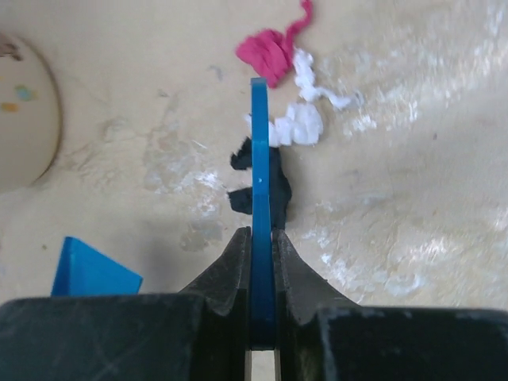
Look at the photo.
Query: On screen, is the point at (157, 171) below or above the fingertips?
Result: Above
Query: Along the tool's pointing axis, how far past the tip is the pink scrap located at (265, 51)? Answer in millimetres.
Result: About 222 millimetres
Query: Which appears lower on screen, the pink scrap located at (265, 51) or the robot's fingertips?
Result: The robot's fingertips
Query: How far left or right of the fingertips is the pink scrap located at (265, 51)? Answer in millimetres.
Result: Right 2 millimetres
